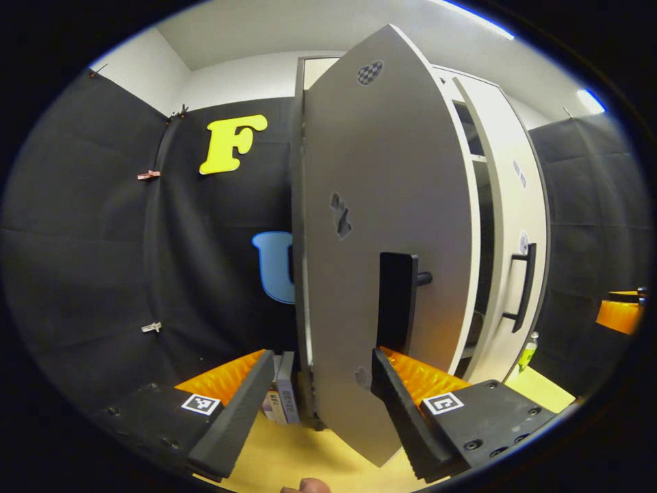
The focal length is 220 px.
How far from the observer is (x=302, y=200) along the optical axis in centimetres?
36.3

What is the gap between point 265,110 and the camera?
0.823 metres

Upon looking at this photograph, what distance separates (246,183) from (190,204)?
265 millimetres

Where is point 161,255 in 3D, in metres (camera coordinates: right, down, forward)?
(-0.693, 0.041, 0.719)

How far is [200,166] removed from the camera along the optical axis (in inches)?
30.79

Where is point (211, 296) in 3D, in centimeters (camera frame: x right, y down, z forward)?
(-49.0, 23.8, 80.0)

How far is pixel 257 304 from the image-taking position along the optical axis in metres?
0.848

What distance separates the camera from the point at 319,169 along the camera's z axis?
12.51 inches

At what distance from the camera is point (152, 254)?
687mm

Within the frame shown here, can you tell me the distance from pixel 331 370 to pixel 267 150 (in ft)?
3.021

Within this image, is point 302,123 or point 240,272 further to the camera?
point 240,272

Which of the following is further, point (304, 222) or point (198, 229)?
point (198, 229)

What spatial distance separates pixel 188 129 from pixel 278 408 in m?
1.324

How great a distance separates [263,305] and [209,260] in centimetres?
31.0

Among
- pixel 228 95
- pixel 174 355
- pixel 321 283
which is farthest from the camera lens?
pixel 228 95

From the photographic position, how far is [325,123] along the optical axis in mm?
297

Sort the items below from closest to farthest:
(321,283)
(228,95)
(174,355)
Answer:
1. (321,283)
2. (174,355)
3. (228,95)

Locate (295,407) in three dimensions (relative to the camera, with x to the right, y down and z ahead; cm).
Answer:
(-8.6, 50.7, 44.8)

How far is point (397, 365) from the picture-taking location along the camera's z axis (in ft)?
0.366

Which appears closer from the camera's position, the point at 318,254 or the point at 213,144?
the point at 318,254

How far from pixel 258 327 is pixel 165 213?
0.690 meters

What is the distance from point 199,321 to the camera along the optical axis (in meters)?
0.775

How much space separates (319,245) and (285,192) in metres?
0.598
